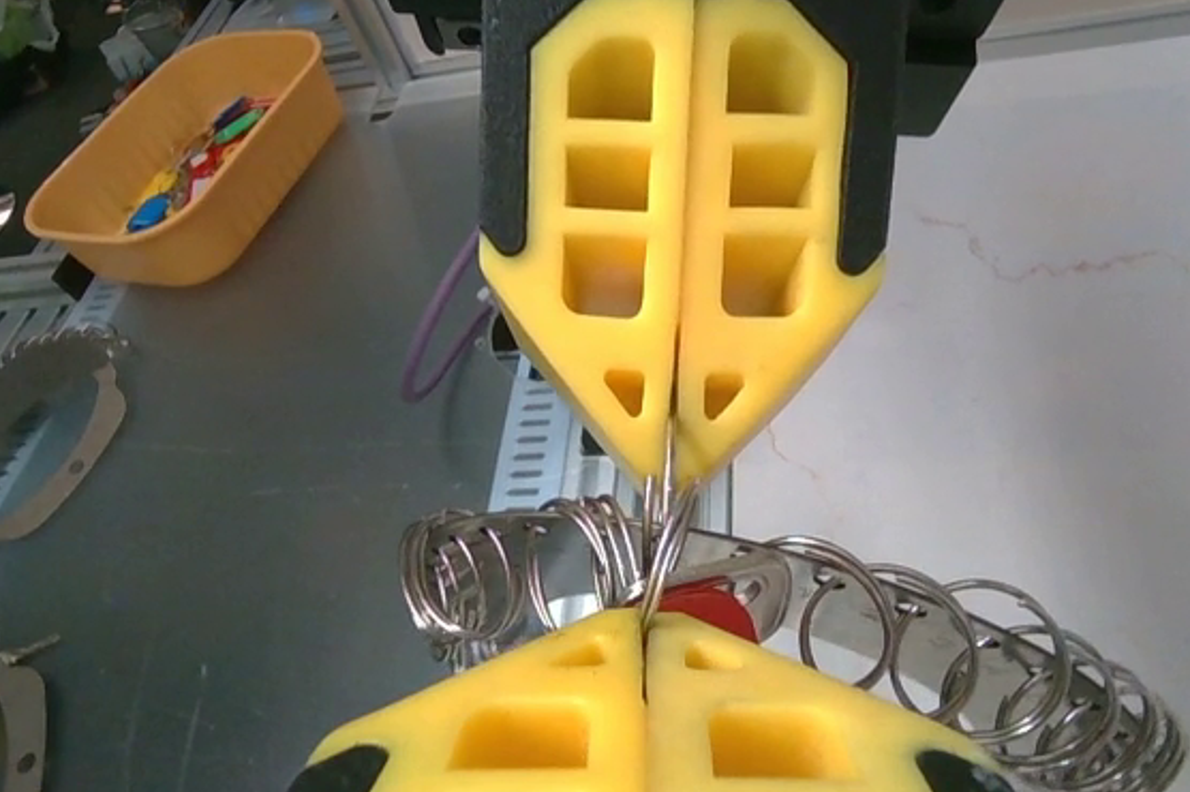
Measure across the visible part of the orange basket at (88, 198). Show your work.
Actual size ~ 24.6 cm
Opposite edges: (92, 269), (320, 40)
Apparent size = sqrt((320 - 92)**2 + (269 - 40)**2) = 323 px
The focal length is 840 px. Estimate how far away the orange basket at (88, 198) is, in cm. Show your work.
Distance = focal length * actual size / apparent size = 840 * 24.6 / 323 = 64.0 cm
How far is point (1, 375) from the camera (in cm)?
57.3
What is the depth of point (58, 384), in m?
0.58
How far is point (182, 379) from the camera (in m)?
0.56
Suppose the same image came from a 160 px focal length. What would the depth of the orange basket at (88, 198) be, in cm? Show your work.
Distance = focal length * actual size / apparent size = 160 * 24.6 / 323 = 12.2 cm
